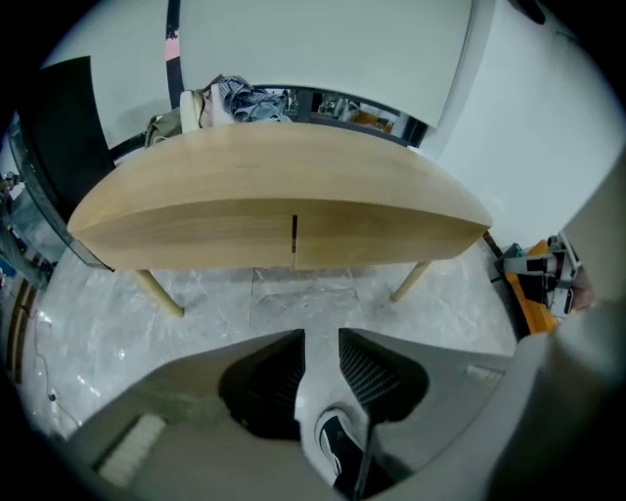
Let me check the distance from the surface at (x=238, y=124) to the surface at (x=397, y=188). 49.4 cm
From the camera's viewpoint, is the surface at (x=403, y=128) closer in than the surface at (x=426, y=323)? no
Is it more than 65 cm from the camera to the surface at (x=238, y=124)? no
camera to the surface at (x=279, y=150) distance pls 17.3 cm
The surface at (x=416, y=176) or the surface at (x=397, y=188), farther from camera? the surface at (x=416, y=176)
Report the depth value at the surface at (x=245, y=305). 47.4 cm
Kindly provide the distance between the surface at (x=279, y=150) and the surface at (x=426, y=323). 75.7 cm
